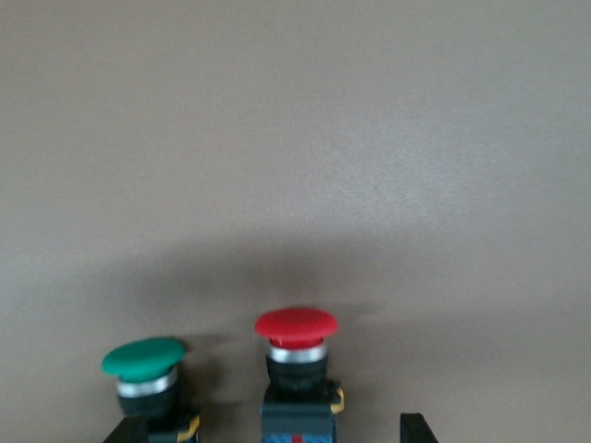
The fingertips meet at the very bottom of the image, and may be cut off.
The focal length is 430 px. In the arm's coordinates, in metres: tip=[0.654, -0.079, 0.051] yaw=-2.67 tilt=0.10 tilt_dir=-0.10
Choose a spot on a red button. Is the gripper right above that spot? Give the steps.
Red button: at (298, 399)
Where the gripper would land: (285, 389)
Gap right in the image ~ 0.006 m
Gap up in the image ~ -0.005 m
Image right, in the arm's axes = (cos(yaw), sin(yaw)) = (cos(-2.67), sin(-2.67)) = (-0.891, -0.454)
Image up, in the arm's axes = (-sin(yaw), cos(yaw)) = (0.454, -0.891)
Move = gap right * image right + gap up * image up = 0.006 * (-0.891, -0.454) + (-0.005) * (0.454, -0.891) = (-0.008, 0.002) m
Target = tip + move = (0.654, -0.079) + (-0.008, 0.002) = (0.646, -0.077) m
Length of the move = sqrt((-0.008)**2 + 0.002**2) = 0.008 m
Lined up (within 0.02 m)? 0.008 < 0.02, so yes
